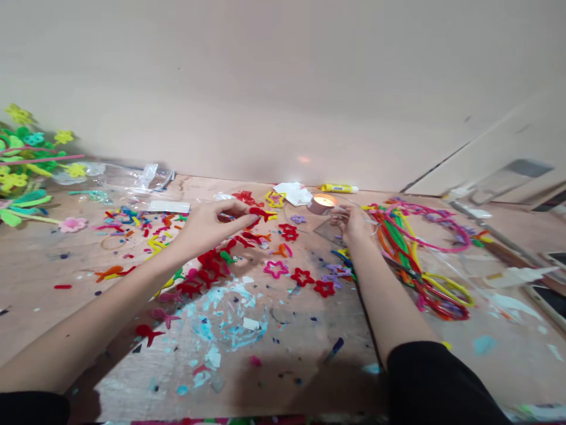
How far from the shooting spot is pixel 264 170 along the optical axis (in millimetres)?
587

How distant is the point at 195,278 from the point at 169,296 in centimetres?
5.0

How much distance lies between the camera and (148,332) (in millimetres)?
215

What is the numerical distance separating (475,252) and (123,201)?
846 millimetres

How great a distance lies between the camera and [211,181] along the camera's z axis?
526mm

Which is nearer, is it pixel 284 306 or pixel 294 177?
pixel 284 306

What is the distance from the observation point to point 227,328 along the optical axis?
25.3 centimetres

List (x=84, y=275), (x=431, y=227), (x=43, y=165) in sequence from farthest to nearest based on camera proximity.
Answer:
(x=431, y=227) > (x=43, y=165) > (x=84, y=275)

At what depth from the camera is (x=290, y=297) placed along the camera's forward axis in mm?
320

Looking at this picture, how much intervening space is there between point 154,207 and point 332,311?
437 mm

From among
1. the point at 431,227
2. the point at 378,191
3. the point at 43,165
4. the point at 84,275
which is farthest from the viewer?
the point at 378,191

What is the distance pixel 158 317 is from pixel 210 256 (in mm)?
135

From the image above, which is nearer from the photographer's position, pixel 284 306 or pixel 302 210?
pixel 284 306

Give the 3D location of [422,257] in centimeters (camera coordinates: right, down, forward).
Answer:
(29.4, 13.0, 48.7)

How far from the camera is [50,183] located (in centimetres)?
34.3

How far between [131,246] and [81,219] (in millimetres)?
133

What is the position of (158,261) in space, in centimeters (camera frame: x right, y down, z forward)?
(-12.7, 6.8, 17.0)

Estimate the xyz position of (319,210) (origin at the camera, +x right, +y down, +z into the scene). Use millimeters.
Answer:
(89, -6, 522)

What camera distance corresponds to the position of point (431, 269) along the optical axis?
0.466 meters

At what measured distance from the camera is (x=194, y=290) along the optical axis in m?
0.272

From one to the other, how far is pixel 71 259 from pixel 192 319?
0.248 metres

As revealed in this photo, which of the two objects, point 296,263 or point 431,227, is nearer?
point 296,263

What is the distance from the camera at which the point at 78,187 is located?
0.354 metres
